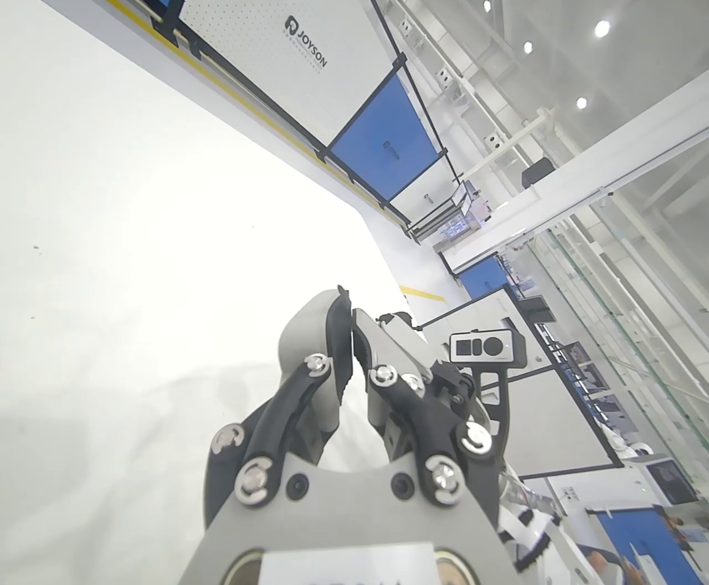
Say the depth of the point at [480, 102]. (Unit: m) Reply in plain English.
The distance from the camera to the point at [480, 102] is 4.840 metres.
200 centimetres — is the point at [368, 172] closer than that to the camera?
no
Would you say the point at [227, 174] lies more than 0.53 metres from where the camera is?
no
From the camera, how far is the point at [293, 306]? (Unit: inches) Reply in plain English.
Measured from the camera, the point at [293, 306] is 12.5 inches away.
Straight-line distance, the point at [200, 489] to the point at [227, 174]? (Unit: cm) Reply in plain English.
The distance of the point at [200, 489] from the point at [227, 174] is about 35.8 centimetres.
